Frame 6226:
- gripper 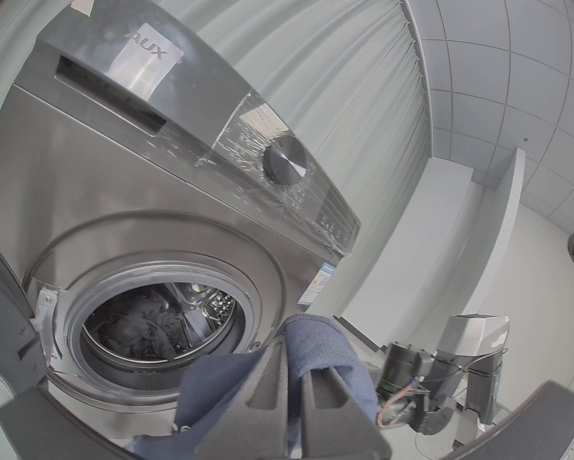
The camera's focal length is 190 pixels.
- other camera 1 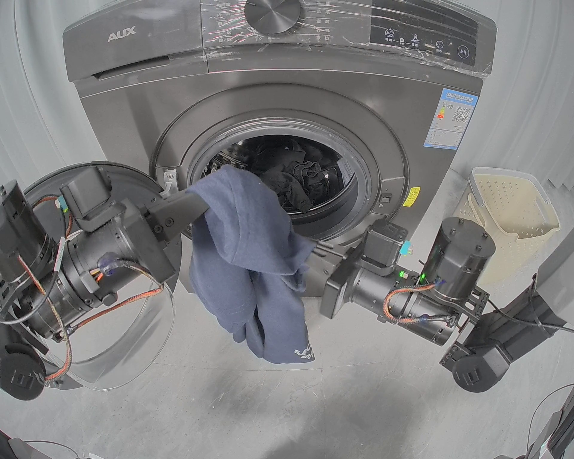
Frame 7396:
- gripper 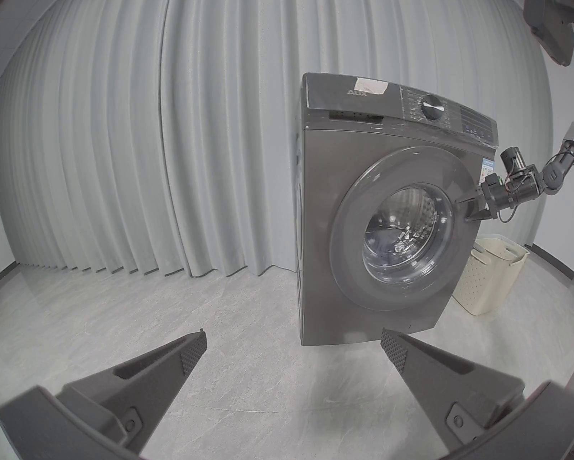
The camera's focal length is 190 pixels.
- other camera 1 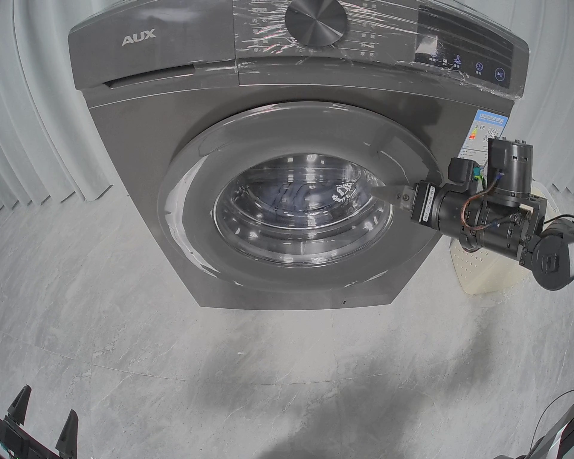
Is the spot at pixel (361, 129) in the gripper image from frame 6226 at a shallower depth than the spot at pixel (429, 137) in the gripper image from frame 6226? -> Yes.
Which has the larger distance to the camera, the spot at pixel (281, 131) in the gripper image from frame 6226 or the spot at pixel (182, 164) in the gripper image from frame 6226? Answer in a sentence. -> When the spot at pixel (281, 131) in the gripper image from frame 6226 and the spot at pixel (182, 164) in the gripper image from frame 6226 are compared by camera distance, the farther is the spot at pixel (281, 131) in the gripper image from frame 6226.
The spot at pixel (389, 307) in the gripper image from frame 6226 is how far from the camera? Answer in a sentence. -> The spot at pixel (389, 307) in the gripper image from frame 6226 appears at a camera distance of 2.12 meters.
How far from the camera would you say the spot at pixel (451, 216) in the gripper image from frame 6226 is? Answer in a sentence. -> Judging by eye, the spot at pixel (451, 216) in the gripper image from frame 6226 is 2.01 meters from the camera.
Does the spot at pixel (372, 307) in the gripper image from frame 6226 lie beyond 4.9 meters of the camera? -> No.
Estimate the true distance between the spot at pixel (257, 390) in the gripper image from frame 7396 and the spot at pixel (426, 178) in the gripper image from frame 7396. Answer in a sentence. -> The spot at pixel (426, 178) in the gripper image from frame 7396 lies at a distance from the spot at pixel (257, 390) in the gripper image from frame 7396 of about 0.79 meters.
